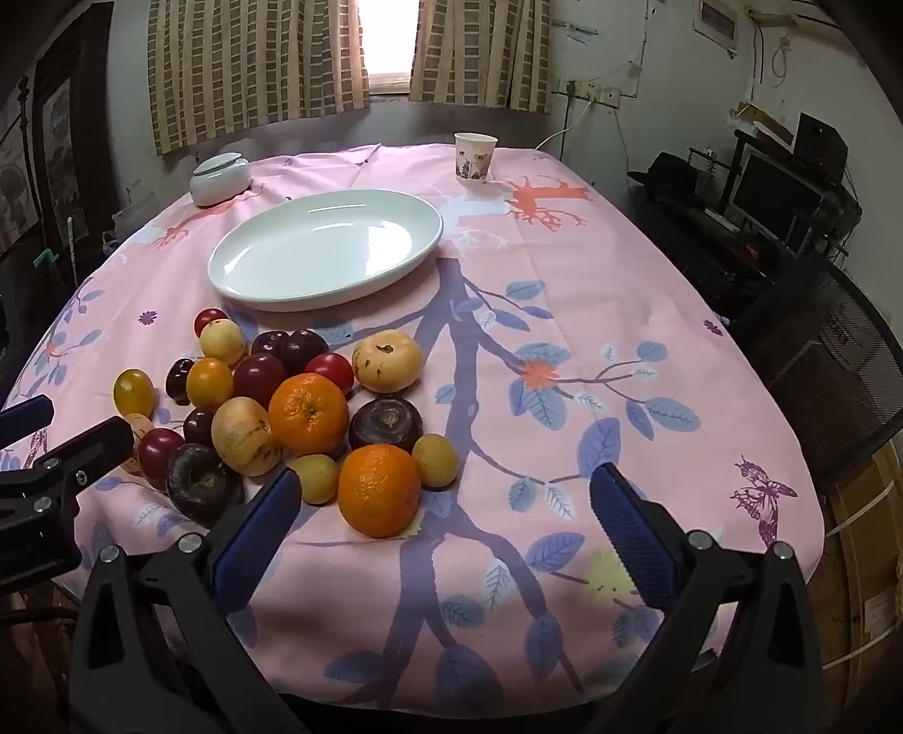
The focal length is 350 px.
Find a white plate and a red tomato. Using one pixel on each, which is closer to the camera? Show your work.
White plate: pixel (333, 248), depth ≈ 35.1 cm
Red tomato: pixel (331, 365), depth ≈ 21.1 cm
Depths: 21.1 < 35.1
Answer: red tomato
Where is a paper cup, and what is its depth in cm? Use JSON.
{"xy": [474, 149], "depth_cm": 48.0}
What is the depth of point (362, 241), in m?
0.36
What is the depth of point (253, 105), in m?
0.80
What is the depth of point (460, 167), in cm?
51.6
